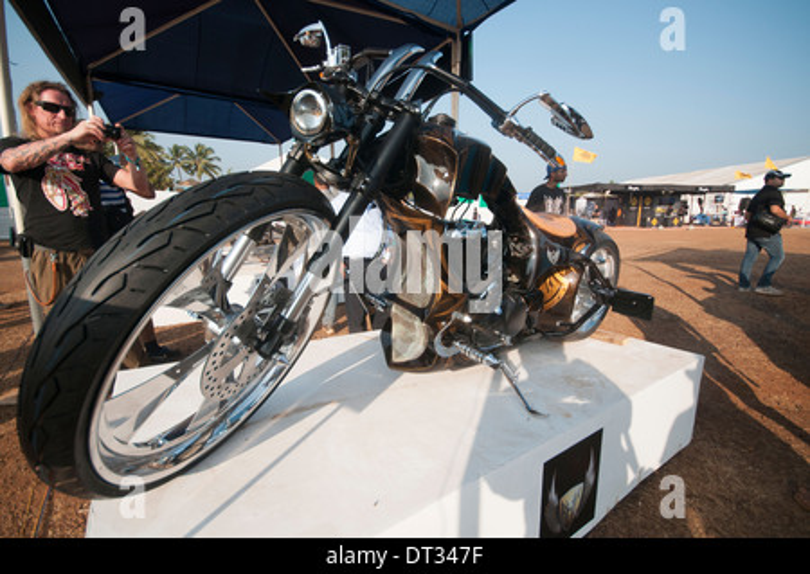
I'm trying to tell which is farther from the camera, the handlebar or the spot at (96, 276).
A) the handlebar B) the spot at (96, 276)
A
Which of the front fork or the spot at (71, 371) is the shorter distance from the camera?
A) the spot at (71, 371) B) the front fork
A
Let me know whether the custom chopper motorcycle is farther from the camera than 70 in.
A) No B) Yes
A
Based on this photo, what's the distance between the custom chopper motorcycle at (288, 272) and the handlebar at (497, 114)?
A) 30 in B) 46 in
A
